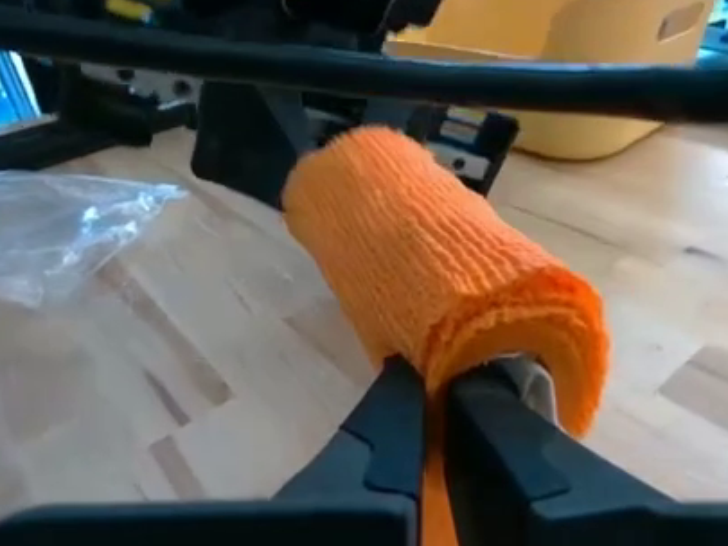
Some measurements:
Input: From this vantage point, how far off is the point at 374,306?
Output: 10.9 centimetres
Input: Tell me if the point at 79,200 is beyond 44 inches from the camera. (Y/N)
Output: N
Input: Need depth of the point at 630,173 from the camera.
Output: 40.7 centimetres
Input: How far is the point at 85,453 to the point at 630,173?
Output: 37.5 centimetres
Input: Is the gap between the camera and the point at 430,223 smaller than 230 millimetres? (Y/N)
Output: Y
